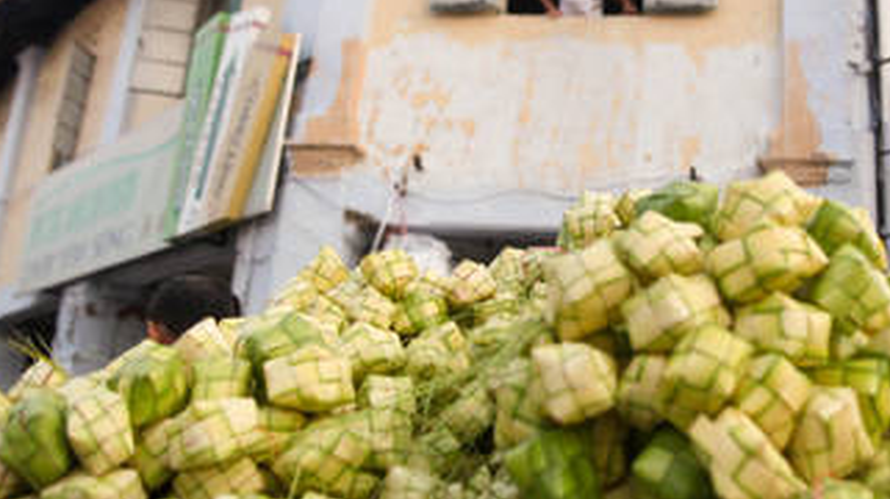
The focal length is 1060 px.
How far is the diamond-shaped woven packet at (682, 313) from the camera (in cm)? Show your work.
Endpoints: (626, 334), (717, 289)
Physical size ≈ 12.6 cm
Apparent size = √((717 - 626)² + (334 - 289)²) = 102 px
Depth = focal length × physical size / apparent size = 1060 × 12.6 / 102 = 130.9 cm
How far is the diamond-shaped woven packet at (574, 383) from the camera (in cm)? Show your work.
Endpoints: (531, 385), (617, 384)
Physical size ≈ 10.6 cm
Apparent size = √((617 - 531)² + (385 - 384)²) = 86 px
Depth = focal length × physical size / apparent size = 1060 × 10.6 / 86 = 130.7 cm
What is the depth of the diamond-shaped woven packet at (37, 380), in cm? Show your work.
Endpoints: (8, 393), (67, 374)
Physical size ≈ 10.2 cm
Apparent size = √((67 - 8)² + (393 - 374)²) = 62 px
Depth = focal length × physical size / apparent size = 1060 × 10.2 / 62 = 174.4 cm
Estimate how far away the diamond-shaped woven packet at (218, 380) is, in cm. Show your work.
Endpoints: (191, 378), (252, 378)
Physical size ≈ 9.1 cm
Apparent size = 252 - 191 = 61 px
Depth = focal length × physical size / apparent size = 1060 × 9.1 / 61 = 158.1 cm
